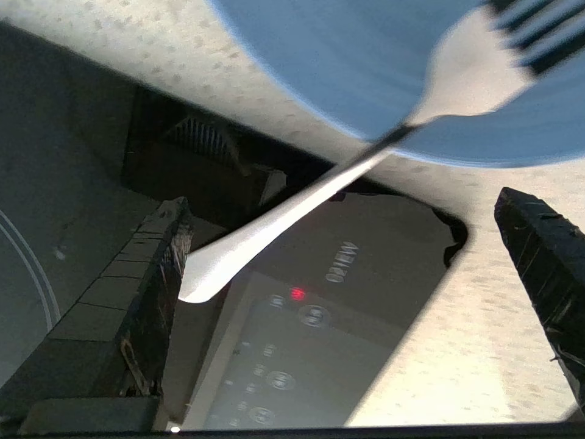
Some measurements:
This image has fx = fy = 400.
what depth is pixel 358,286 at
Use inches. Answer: Roughly 6.9 in.
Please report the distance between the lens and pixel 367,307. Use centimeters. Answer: Depth: 17.8 cm.
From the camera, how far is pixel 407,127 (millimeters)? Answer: It's about 129 mm away.
